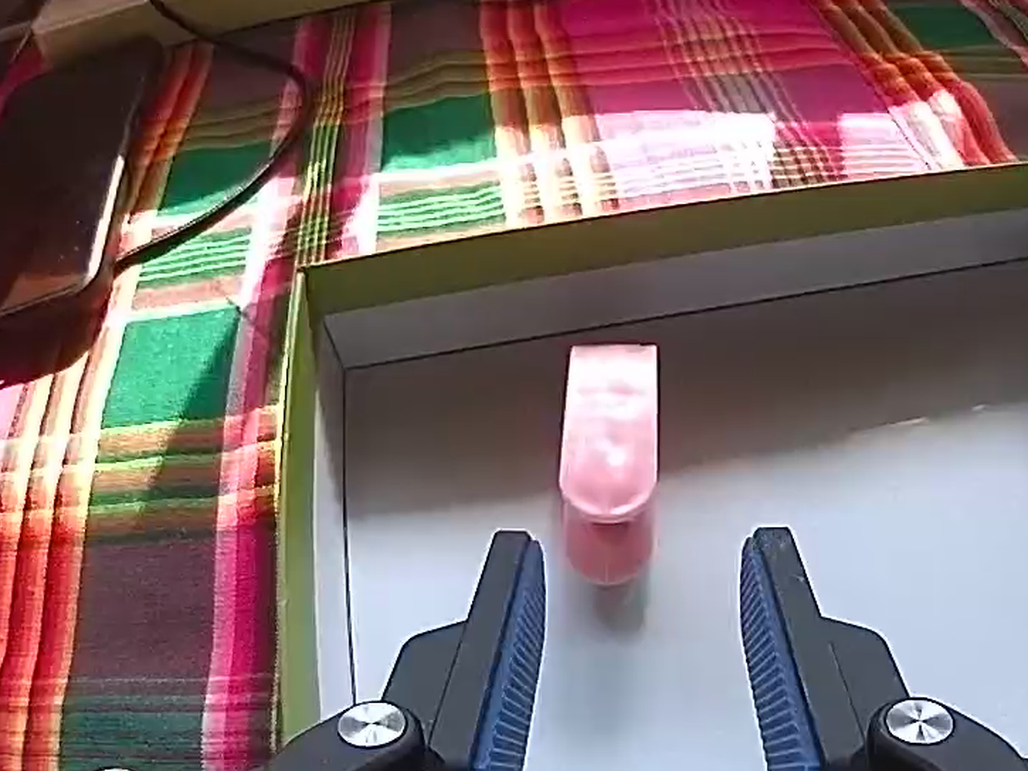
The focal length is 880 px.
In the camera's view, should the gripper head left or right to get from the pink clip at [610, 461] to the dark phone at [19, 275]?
Left.
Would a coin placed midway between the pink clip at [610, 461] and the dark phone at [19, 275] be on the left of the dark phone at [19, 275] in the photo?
No.
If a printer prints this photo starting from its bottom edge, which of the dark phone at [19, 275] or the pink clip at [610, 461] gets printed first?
The pink clip.
